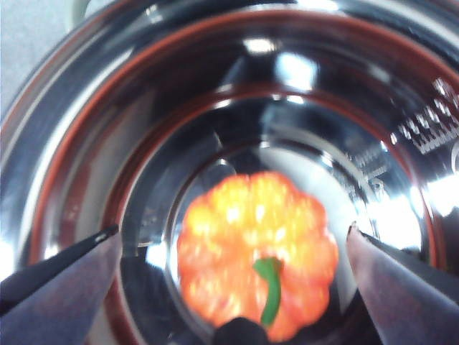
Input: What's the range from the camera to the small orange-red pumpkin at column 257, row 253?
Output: Approximately 13.6 cm
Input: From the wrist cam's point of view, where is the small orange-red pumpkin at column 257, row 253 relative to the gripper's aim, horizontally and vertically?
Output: Right 1.0 cm, then down 0.8 cm
